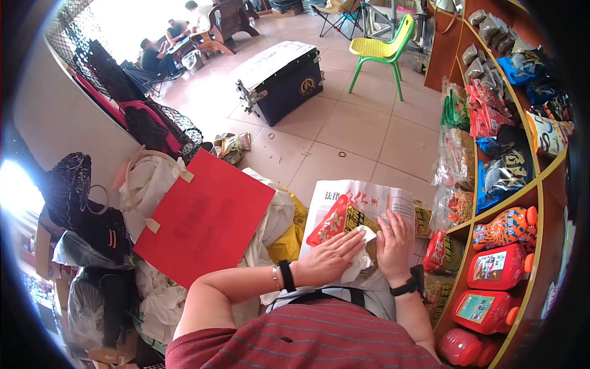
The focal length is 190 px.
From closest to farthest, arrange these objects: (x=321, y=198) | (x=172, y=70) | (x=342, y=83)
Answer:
1. (x=321, y=198)
2. (x=342, y=83)
3. (x=172, y=70)

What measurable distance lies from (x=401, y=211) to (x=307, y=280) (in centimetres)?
28.7

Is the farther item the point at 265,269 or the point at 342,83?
the point at 342,83

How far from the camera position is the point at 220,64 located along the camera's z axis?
2.049m

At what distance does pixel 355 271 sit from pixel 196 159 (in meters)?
0.674

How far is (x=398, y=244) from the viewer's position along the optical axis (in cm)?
35.6

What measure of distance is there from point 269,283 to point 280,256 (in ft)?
1.450

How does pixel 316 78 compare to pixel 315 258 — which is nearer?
pixel 315 258

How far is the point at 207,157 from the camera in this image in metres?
0.697

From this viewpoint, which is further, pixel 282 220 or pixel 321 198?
pixel 282 220

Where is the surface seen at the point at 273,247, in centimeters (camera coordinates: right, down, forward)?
(-8.4, 29.6, 77.5)

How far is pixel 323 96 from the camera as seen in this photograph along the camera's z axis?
1.272 meters

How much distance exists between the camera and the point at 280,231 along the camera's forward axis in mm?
752

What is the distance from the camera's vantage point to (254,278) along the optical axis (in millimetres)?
331

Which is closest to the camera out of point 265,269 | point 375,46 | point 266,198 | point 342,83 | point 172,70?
point 265,269

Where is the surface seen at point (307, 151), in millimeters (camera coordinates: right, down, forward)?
(86, -160, 1110)

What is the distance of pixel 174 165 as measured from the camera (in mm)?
649

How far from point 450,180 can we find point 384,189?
1.734 feet

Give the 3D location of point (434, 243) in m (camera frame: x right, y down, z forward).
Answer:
(0.553, 0.256, 0.553)

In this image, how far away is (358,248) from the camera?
392mm

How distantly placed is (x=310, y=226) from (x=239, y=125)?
1.097m

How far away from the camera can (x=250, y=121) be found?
133.7 cm

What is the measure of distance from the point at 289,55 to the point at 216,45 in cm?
175.3
